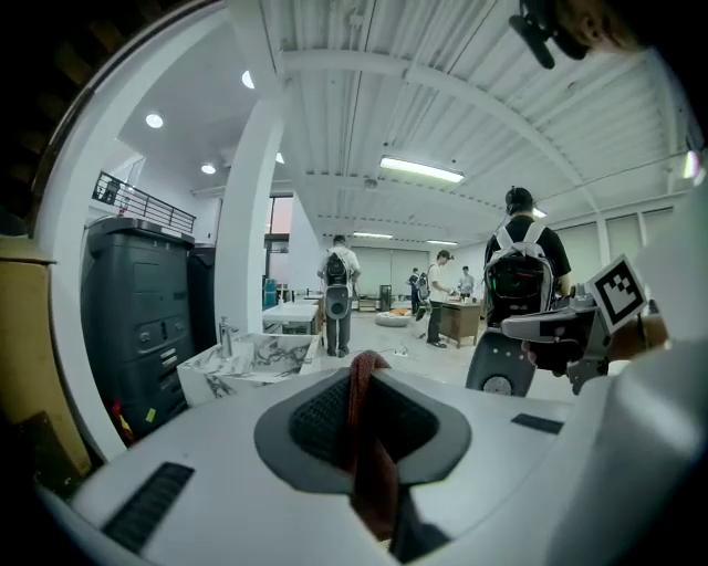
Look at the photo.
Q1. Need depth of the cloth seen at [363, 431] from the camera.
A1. 9 centimeters

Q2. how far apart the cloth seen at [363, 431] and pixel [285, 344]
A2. 84 centimeters

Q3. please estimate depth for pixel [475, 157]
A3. 176 centimeters

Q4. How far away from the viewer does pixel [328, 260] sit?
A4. 218 centimeters

